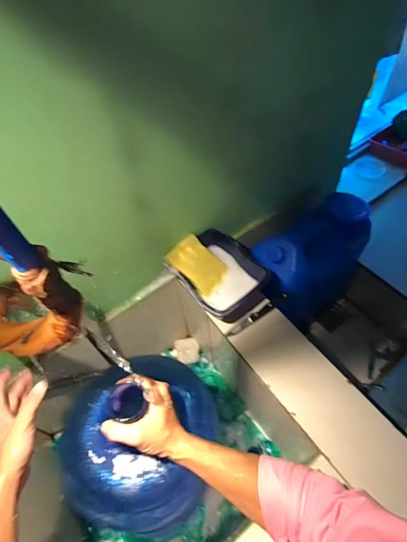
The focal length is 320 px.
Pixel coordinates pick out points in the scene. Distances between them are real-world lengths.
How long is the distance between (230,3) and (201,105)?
0.180m

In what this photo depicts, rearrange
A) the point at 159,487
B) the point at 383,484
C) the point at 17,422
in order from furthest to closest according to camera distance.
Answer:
1. the point at 383,484
2. the point at 159,487
3. the point at 17,422

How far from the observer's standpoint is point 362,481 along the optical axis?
57.3 cm

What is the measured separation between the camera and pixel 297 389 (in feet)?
2.147

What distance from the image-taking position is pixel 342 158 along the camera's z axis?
0.947 metres

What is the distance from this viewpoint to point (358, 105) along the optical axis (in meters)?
0.837

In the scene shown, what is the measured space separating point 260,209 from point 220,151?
22.7 cm

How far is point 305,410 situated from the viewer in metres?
0.637

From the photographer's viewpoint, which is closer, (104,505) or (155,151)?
(104,505)

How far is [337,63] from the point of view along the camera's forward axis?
0.729m

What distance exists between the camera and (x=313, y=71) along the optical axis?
718mm

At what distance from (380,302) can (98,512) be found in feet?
3.007

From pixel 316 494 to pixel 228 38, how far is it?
73.5 cm

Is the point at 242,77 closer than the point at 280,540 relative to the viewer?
No

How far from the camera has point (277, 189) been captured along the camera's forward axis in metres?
0.889

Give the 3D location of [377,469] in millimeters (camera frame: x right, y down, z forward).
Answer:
(293, 331, 581)

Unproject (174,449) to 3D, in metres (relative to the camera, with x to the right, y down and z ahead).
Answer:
(-0.039, 0.234, 0.454)

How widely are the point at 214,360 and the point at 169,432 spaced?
0.596 meters

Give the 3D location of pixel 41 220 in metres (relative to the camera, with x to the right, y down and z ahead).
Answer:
(-0.258, -0.085, 0.509)

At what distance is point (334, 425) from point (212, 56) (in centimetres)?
73.7

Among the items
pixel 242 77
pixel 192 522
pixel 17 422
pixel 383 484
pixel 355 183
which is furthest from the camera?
pixel 355 183

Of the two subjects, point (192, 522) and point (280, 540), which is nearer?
point (280, 540)

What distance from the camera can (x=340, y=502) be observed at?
36.5cm
